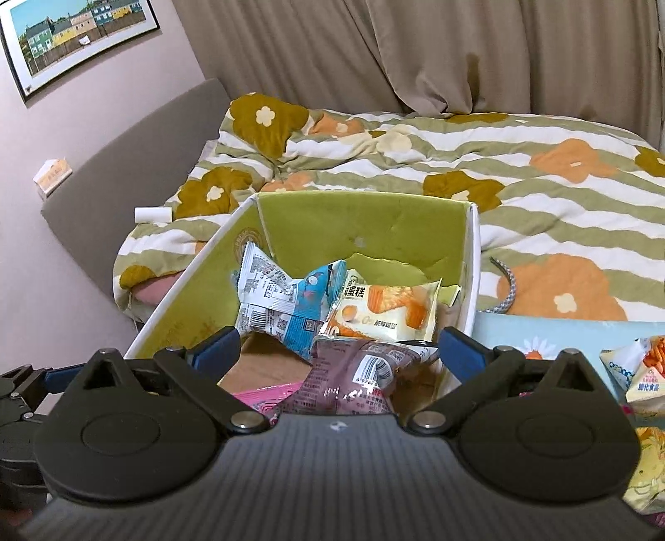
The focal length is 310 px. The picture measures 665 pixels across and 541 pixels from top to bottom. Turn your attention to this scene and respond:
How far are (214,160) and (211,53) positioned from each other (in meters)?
0.68

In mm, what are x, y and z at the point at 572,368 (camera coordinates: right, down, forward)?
(70, 33, 68)

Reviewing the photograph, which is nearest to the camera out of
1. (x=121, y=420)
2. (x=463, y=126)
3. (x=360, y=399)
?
(x=121, y=420)

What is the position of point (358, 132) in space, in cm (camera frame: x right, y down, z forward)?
(7.7, -45.2, 105.3)

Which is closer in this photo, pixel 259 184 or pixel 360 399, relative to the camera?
pixel 360 399

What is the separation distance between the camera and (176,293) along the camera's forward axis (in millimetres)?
268

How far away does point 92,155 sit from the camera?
873 millimetres

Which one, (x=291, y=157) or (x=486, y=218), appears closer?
(x=486, y=218)

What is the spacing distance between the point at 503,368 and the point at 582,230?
70.0 cm

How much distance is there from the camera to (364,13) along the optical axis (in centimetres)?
91.6

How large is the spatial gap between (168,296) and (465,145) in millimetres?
920

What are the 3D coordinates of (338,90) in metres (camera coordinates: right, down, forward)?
(0.007, -0.778, 1.289)

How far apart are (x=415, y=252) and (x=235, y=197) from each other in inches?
29.73

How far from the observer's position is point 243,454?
4.6cm

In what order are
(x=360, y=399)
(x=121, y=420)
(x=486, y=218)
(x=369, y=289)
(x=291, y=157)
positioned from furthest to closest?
(x=291, y=157), (x=486, y=218), (x=369, y=289), (x=360, y=399), (x=121, y=420)

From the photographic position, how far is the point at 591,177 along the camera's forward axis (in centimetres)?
61.1

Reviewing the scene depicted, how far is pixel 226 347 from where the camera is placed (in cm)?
11.1

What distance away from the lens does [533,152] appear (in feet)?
2.47

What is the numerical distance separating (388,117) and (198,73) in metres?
1.03

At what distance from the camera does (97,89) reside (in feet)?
2.73

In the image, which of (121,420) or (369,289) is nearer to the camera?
(121,420)

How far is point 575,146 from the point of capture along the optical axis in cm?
69.1

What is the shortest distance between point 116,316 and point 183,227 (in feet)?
2.12
